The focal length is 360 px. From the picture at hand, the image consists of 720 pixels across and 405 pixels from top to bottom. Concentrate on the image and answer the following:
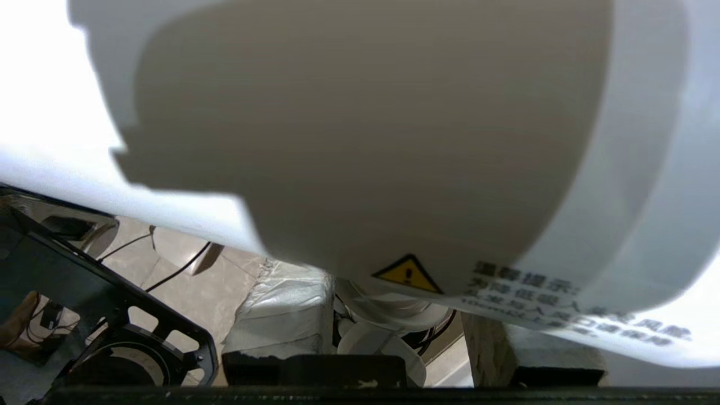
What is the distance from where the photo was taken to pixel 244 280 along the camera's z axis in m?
1.290

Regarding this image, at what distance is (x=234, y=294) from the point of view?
130.6cm

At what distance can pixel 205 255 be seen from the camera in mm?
989
